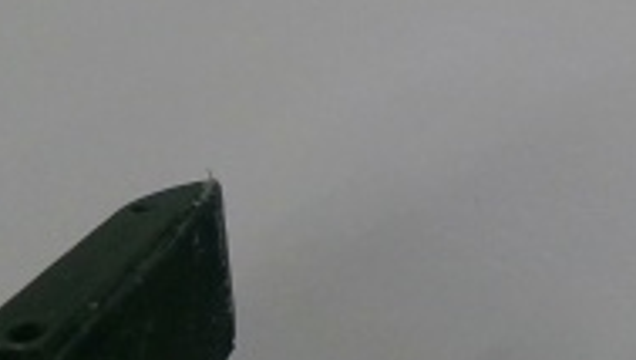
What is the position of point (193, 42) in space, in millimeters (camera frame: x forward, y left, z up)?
(232, 36, 42)

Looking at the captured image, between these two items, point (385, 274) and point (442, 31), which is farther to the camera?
point (442, 31)

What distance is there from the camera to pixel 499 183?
6.41 inches

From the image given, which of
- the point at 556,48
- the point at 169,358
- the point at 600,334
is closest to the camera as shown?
the point at 169,358

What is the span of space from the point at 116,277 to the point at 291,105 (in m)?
0.13

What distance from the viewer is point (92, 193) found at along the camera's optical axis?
0.20 m

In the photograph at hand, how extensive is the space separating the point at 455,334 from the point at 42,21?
0.19 meters

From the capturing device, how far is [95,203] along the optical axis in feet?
0.65

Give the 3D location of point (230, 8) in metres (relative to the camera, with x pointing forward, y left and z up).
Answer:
(0.238, 0.026, 0.054)

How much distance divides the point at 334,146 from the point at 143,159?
5.3 cm

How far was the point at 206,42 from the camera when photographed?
230 millimetres

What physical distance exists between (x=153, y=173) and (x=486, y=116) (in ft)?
0.28

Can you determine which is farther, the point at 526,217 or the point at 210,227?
the point at 526,217

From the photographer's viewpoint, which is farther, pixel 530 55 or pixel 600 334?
pixel 530 55

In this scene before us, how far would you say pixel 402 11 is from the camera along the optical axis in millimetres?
213

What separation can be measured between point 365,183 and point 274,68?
0.180 ft

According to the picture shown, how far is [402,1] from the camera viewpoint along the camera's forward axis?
216 millimetres

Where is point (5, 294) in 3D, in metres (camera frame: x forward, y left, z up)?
(0.187, 0.071, -0.027)

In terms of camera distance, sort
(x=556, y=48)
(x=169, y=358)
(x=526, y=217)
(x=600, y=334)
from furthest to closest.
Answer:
1. (x=556, y=48)
2. (x=526, y=217)
3. (x=600, y=334)
4. (x=169, y=358)

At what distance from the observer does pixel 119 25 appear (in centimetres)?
25.0

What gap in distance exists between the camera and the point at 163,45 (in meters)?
0.24

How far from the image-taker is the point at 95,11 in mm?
258

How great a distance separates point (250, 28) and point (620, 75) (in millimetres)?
112
